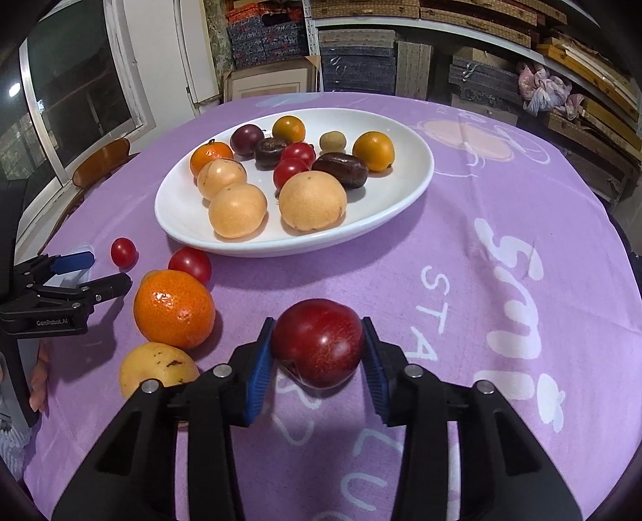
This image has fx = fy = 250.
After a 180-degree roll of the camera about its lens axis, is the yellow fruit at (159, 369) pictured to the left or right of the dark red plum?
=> right
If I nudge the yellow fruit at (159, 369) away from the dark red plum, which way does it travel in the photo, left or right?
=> left
